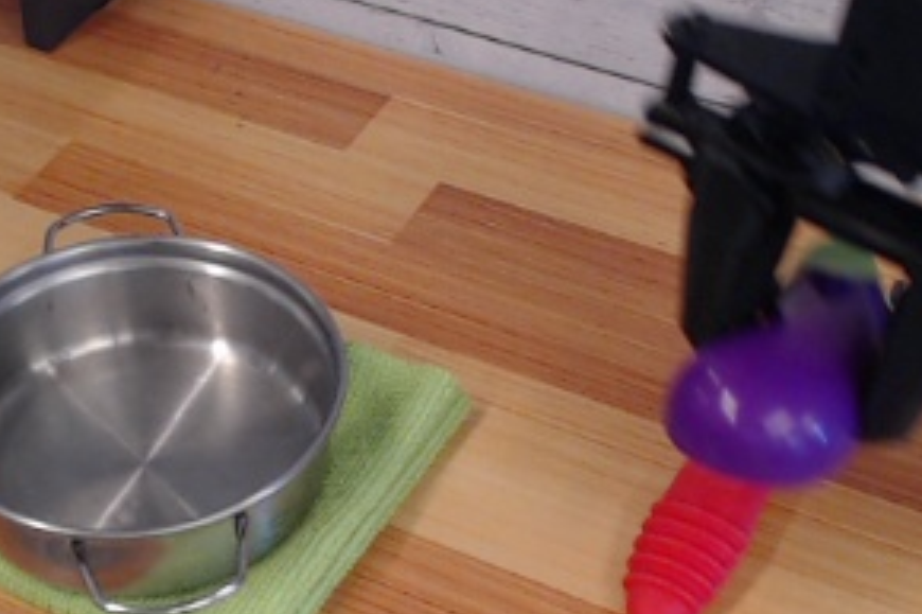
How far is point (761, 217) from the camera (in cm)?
39.7
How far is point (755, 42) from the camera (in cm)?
39.3
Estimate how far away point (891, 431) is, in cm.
39.8
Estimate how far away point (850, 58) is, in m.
0.365
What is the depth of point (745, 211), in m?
0.392
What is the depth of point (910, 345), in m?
0.384
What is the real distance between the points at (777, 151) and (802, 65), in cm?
1.9
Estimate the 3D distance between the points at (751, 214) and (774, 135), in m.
0.017
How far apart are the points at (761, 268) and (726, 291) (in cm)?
1.5
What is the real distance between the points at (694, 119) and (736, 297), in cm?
3.9
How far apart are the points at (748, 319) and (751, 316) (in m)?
0.001
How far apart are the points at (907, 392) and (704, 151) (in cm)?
6.5
